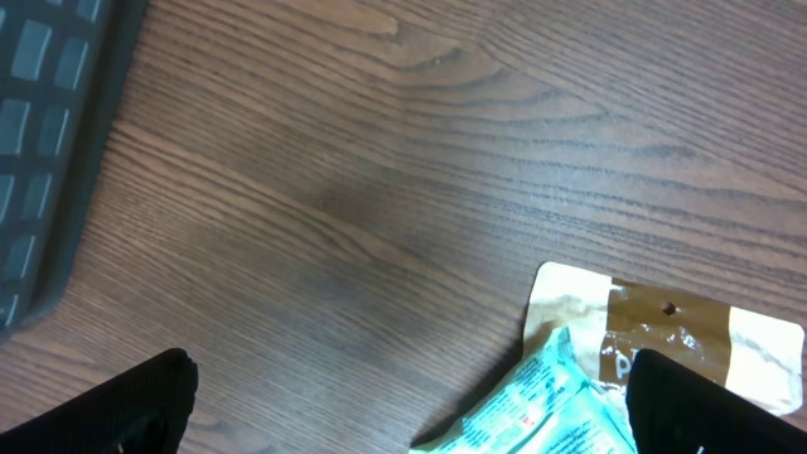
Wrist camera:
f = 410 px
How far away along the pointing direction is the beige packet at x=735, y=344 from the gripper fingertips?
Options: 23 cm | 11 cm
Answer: 11 cm
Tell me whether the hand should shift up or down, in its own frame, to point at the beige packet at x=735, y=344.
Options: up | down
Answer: down
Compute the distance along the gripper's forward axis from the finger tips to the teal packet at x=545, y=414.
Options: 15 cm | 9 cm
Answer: 9 cm
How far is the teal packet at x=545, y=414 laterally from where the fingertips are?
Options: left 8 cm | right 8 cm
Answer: right 8 cm
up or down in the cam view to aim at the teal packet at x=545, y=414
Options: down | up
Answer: down
